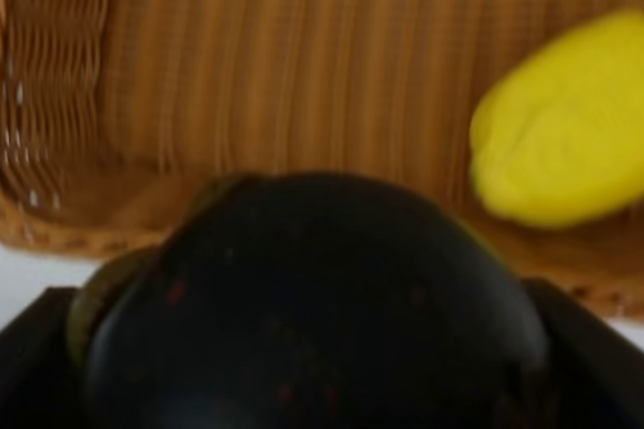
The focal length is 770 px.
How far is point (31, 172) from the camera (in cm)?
28.8
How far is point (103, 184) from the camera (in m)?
0.31
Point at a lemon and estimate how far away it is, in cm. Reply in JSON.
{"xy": [577, 134], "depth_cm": 25.5}
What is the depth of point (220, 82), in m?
0.33
